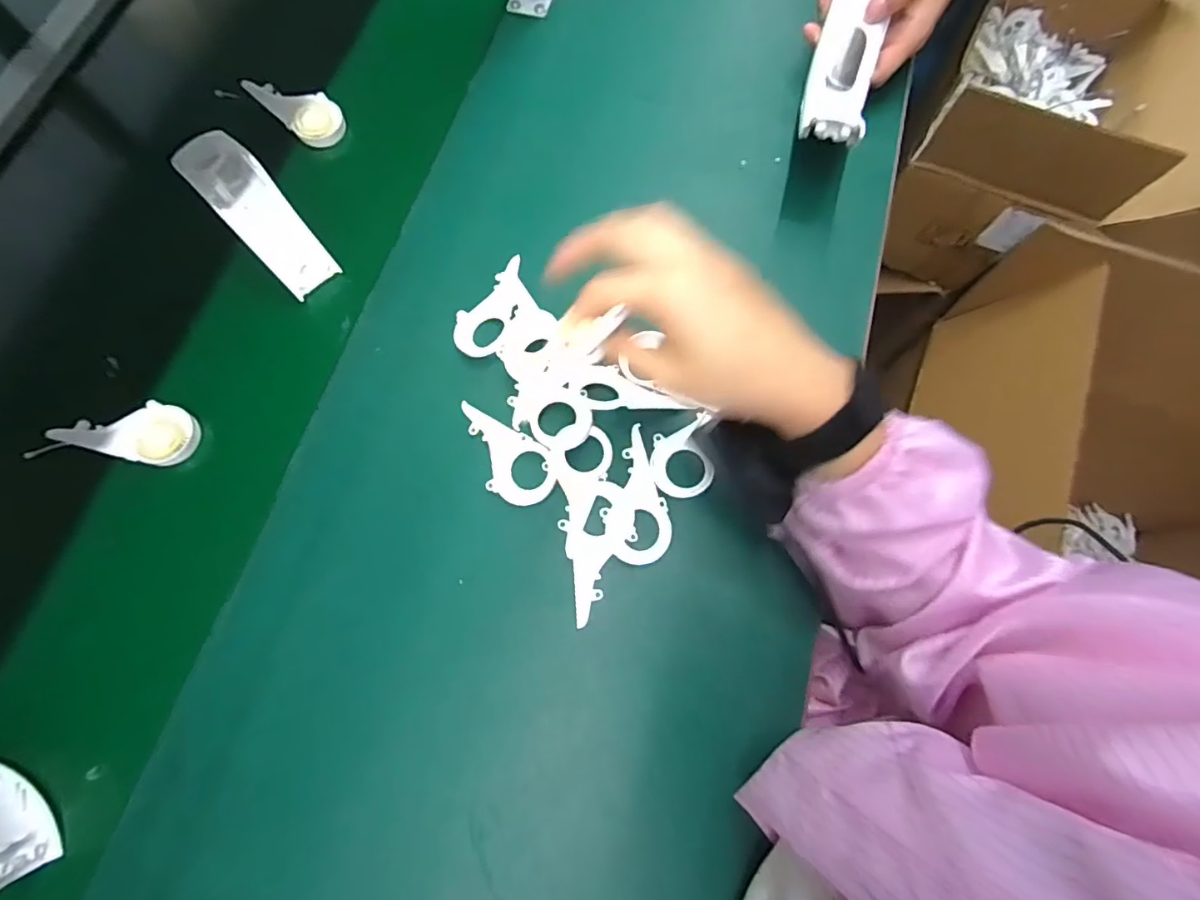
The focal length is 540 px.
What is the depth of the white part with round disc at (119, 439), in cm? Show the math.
Opposite edges: (47, 430), (200, 439)
Actual size ≈ 11.6 cm
Apparent size = sqrt((200 - 47)^2 + (439 - 430)^2) = 153 px
Distance = focal length * actual size / apparent size = 540 * 11.6 / 153 = 40.9 cm
